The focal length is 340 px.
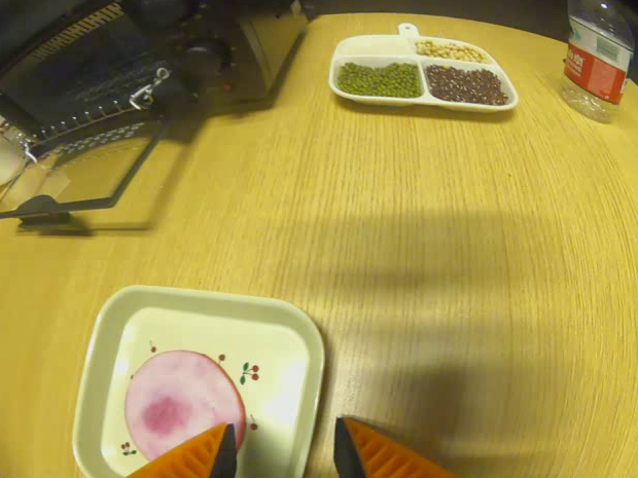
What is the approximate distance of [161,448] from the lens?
12.5cm

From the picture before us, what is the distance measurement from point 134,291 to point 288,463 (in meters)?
0.144

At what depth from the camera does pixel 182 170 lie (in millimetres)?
252

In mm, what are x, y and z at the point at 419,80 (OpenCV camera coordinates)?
(85, -151, 236)

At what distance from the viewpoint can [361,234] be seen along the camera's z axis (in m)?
0.185

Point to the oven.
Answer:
(149, 49)

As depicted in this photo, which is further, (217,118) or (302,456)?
(217,118)

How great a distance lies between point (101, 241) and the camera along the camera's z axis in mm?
232

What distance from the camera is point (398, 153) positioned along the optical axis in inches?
8.35

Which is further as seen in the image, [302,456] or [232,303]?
[232,303]

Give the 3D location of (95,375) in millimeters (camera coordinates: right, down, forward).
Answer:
(-136, 90, 150)

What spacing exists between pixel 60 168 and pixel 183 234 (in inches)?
8.60

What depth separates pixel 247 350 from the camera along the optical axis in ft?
0.518

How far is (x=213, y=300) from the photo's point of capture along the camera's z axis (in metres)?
0.166

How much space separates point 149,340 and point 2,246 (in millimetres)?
339

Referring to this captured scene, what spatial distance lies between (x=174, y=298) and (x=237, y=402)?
3.02 inches

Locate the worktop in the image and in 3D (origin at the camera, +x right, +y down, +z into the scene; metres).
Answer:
(438, 243), at (0.066, 0.001, 0.172)

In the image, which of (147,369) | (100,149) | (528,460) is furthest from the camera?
(100,149)

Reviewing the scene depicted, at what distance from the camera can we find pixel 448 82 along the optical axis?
23.1 cm

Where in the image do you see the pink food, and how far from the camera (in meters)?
(180,403), 0.140 meters
